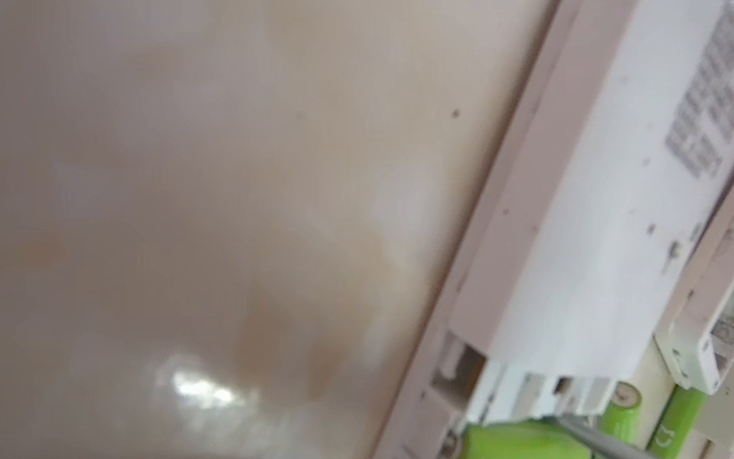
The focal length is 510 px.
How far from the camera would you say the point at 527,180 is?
0.227 ft

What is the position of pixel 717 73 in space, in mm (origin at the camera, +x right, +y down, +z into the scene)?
(58, -24, 78)

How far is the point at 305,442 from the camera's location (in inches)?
2.84

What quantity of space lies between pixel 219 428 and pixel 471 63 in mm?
52

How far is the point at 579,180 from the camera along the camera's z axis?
0.068m

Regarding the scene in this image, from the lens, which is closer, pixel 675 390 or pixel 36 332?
pixel 36 332

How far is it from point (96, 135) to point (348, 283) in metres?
0.031

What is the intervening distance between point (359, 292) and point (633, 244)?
4.9 cm

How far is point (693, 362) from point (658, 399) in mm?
35

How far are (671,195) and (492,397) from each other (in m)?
0.047

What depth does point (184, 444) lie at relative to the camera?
6.1 cm

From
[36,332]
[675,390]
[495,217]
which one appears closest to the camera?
[36,332]

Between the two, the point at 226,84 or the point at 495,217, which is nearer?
the point at 226,84

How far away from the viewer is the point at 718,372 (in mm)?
150

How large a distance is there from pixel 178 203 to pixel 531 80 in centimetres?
4.8

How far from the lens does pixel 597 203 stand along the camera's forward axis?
7.2 centimetres

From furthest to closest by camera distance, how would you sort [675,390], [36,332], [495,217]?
1. [675,390]
2. [495,217]
3. [36,332]

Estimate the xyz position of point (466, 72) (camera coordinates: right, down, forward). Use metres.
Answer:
(0.013, -0.019, 0.066)

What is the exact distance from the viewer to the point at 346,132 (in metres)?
0.060

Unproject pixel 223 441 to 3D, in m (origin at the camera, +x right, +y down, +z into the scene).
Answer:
(-0.017, 0.024, 0.064)

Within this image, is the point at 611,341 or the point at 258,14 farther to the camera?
the point at 611,341

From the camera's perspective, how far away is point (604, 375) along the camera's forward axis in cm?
9.5

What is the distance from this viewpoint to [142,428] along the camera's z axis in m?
0.058
